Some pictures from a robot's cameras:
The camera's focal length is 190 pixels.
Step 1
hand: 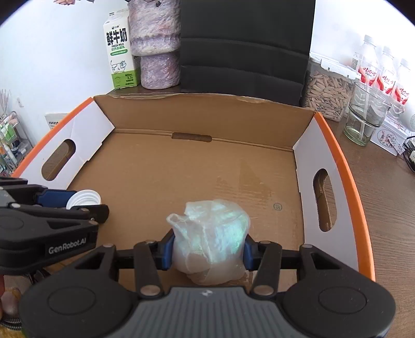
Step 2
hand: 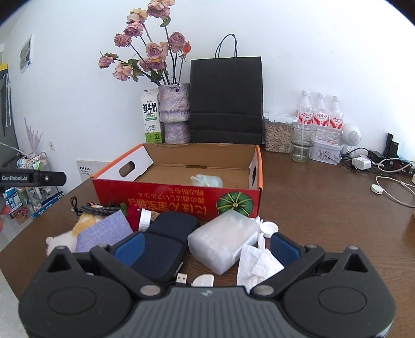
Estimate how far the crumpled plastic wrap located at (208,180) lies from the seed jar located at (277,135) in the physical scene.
Measured in 3D, the distance from the seed jar located at (277,135) to the crumpled plastic wrap located at (208,180) is 0.386 m.
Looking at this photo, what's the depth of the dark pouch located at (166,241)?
From where the picture was taken, the dark pouch located at (166,241) is about 0.252 m away.
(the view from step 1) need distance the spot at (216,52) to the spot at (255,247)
The spot at (255,247) lies at a distance from the spot at (216,52) of about 0.366 m.
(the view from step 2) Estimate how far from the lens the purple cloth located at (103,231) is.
The depth at the purple cloth located at (103,231) is 0.240 m.
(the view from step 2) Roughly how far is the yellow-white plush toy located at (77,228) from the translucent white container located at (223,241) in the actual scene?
The Euclidean distance from the yellow-white plush toy located at (77,228) to the translucent white container located at (223,241) measures 0.211 m.
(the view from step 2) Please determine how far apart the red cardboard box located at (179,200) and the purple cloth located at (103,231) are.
The real-world distance between the red cardboard box located at (179,200) and the purple cloth located at (103,231) is approximately 0.134 m.
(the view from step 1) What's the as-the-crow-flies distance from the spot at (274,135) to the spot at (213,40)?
The spot at (274,135) and the spot at (213,40) sit about 0.236 m from each other.
